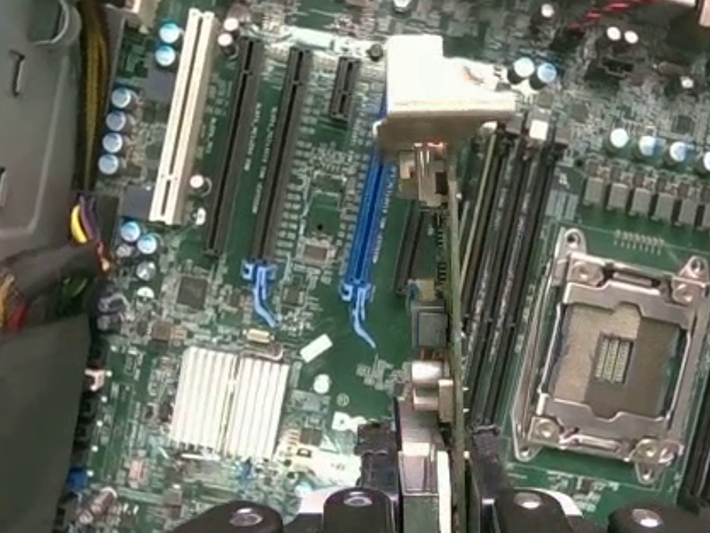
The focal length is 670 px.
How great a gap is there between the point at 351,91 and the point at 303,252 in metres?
0.069

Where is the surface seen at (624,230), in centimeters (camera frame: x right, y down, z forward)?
(11.6, -1.5, 28.1)

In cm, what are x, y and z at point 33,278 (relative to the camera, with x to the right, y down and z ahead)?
(-10.3, 0.4, 22.0)

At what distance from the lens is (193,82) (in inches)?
10.50

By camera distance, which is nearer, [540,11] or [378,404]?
[540,11]

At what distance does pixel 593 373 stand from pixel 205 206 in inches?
7.06

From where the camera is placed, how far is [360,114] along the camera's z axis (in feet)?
0.919

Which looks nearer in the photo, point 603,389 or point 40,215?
point 40,215

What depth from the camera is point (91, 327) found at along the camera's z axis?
284 millimetres

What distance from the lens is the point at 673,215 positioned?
276 mm

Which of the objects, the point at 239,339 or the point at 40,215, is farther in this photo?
the point at 239,339

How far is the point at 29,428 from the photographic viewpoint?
227mm

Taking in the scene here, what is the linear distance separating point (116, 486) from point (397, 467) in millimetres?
200

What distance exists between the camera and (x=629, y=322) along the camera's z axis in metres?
0.282

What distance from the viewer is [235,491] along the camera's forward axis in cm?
29.2

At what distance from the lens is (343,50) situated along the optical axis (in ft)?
0.913

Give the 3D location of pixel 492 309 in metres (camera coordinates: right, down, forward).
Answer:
(0.059, 0.018, 0.282)

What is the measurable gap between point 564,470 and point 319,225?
151 mm

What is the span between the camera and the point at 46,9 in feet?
0.765

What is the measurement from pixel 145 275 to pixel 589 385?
19.4 centimetres
